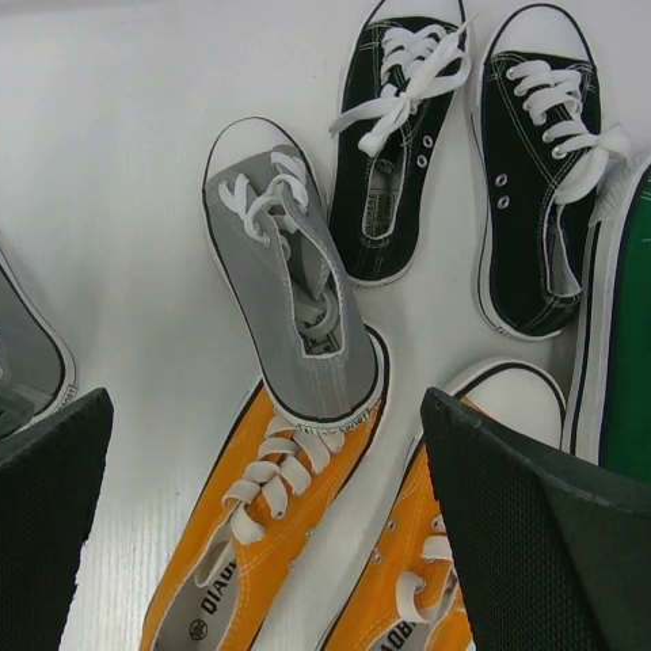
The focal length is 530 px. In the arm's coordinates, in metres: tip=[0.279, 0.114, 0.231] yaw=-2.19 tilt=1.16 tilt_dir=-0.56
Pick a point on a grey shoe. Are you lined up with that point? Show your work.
Grey shoe: pixel (280, 263)
Going straight down, the gripper lands at: (301, 444)
Error right in the image ≈ -0.008 m
Error up in the image ≈ 0.097 m
Image right, in the arm's axes = (cos(yaw), sin(yaw)) = (cos(-2.19), sin(-2.19)) = (-0.580, -0.814)
Image up, in the arm's axes = (-sin(yaw), cos(yaw)) = (0.814, -0.580)
Move = error right × image right + error up × image up = -0.008 × (-0.580, -0.814) + 0.097 × (0.814, -0.580) = (0.084, -0.050) m
New position = tip + move = (0.279, 0.114) + (0.084, -0.050) = (0.363, 0.064) m
Distance to move = √(0.084² + (-0.050)²) = 0.098 m
Lined up (within 0.02 m)? 0.098 ≥ 0.02, so no
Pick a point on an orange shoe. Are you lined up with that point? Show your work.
Orange shoe: pixel (403, 604)
Going straight down, the gripper lands at: (301, 444)
Error right in the image ≈ 0.050 m
Error up in the image ≈ -0.079 m
Image right, in the arm's axes = (cos(yaw), sin(yaw)) = (cos(-2.19), sin(-2.19)) = (-0.580, -0.814)
Image up, in the arm's axes = (-sin(yaw), cos(yaw)) = (0.814, -0.580)
Move = error right × image right + error up × image up = 0.050 × (-0.580, -0.814) + (-0.079) × (0.814, -0.580) = (-0.093, 0.005) m
New position = tip + move = (0.279, 0.114) + (-0.093, 0.005) = (0.186, 0.119) m
Distance to move = √((-0.093)² + 0.005²) = 0.093 m
Lined up (within 0.02 m)? 0.093 ≥ 0.02, so no
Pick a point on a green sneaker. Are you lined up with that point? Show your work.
Green sneaker: pixel (635, 423)
Going straight down, the gripper lands at: (301, 444)
Error right in the image ≈ 0.181 m
Error up in the image ≈ 0.008 m
Image right, in the arm's axes = (cos(yaw), sin(yaw)) = (cos(-2.19), sin(-2.19)) = (-0.580, -0.814)
Image up, in the arm's axes = (-sin(yaw), cos(yaw)) = (0.814, -0.580)
Move = error right × image right + error up × image up = 0.181 × (-0.580, -0.814) + 0.008 × (0.814, -0.580) = (-0.098, -0.152) m
New position = tip + move = (0.279, 0.114) + (-0.098, -0.152) = (0.181, -0.038) m
Distance to move = √((-0.098)² + (-0.152)²) = 0.181 m
Lined up (within 0.02 m)? 0.181 ≥ 0.02, so no
